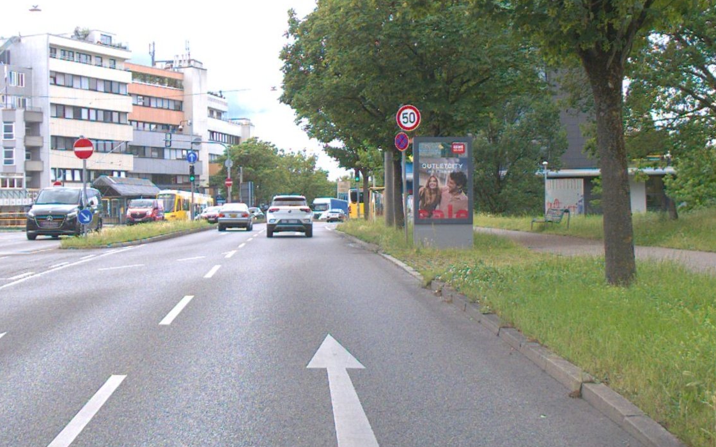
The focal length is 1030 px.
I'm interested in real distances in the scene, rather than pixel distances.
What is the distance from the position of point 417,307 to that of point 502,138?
5960 cm

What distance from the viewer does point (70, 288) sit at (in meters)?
15.6

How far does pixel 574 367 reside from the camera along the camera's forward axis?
8083 mm

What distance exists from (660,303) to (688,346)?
2212 mm

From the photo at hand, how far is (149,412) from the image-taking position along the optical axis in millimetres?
6961

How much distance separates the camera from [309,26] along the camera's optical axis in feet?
111

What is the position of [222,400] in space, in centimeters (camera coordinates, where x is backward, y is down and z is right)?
(-737, 120, -96)

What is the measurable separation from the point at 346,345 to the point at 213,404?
280cm

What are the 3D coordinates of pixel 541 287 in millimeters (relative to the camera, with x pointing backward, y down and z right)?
(-12621, 728, 2215)

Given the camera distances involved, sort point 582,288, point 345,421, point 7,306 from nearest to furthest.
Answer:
point 345,421, point 582,288, point 7,306

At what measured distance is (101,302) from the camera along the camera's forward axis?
13.4 meters

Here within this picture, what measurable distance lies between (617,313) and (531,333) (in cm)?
81

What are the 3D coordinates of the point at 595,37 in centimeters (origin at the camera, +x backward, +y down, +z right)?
(-1226, -210, 281)

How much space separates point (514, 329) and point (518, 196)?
61441 mm

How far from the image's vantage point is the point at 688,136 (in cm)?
2656

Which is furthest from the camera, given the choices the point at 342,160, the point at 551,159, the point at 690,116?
the point at 551,159

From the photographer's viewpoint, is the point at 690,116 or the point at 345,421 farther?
the point at 690,116

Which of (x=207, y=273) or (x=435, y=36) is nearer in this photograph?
(x=207, y=273)

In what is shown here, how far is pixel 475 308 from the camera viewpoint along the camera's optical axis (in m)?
12.1

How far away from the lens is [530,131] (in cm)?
7145

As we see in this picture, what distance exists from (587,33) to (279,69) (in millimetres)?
22949

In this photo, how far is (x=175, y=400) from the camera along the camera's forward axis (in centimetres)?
733

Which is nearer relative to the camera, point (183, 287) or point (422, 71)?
point (183, 287)
